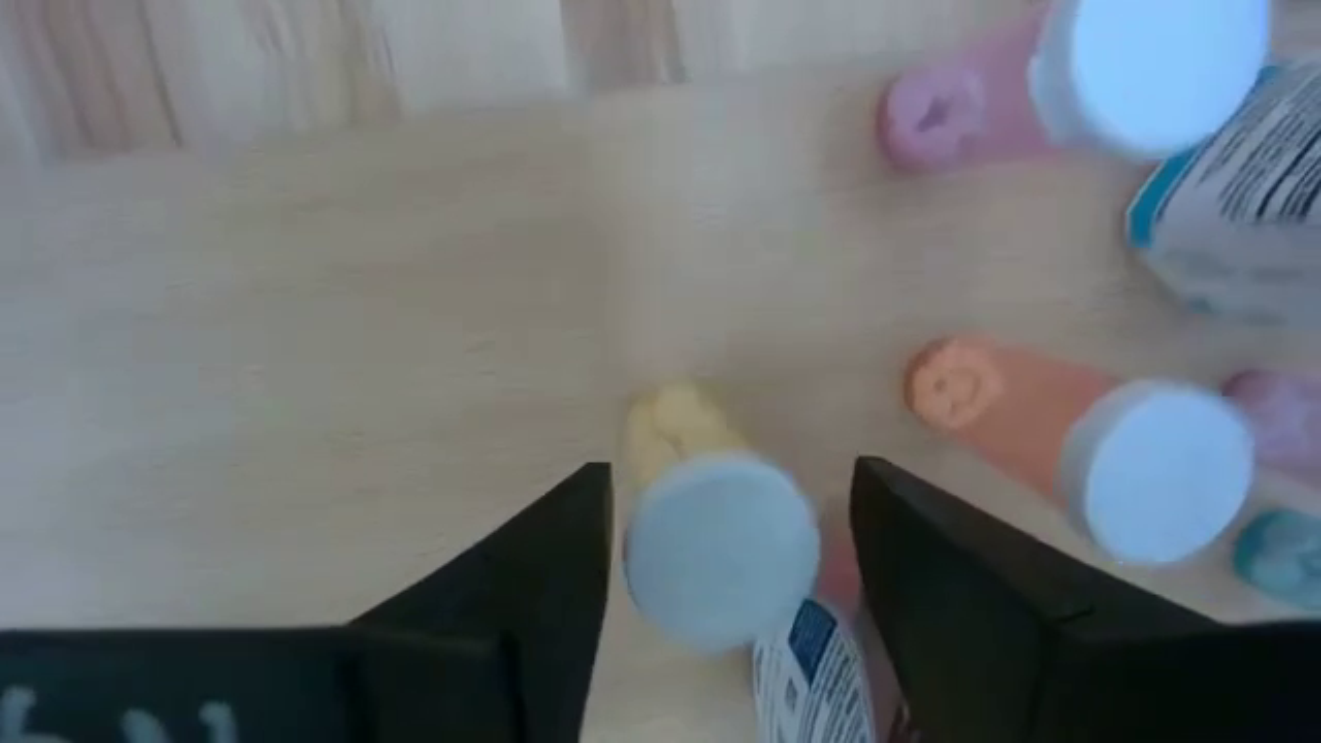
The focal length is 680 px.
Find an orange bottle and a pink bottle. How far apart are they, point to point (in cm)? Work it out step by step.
Orange bottle: at (1074, 446), depth ≈ 9.8 cm
Pink bottle: at (1074, 83), depth ≈ 8.1 cm
Difference in the image plane ≈ 4.7 cm
Depth difference = 9.8 - 8.1 = 1.7 cm
Distance = sqrt(difference in the image plane^2 + depth difference^2) = sqrt(4.7^2 + 1.7^2) = 5.0 cm
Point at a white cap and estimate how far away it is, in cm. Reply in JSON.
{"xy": [711, 541], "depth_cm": 8.8}
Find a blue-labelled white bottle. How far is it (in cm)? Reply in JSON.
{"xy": [1239, 186], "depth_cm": 12.4}
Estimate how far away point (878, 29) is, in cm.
17.7
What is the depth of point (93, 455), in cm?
13.7
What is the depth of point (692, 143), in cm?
13.6
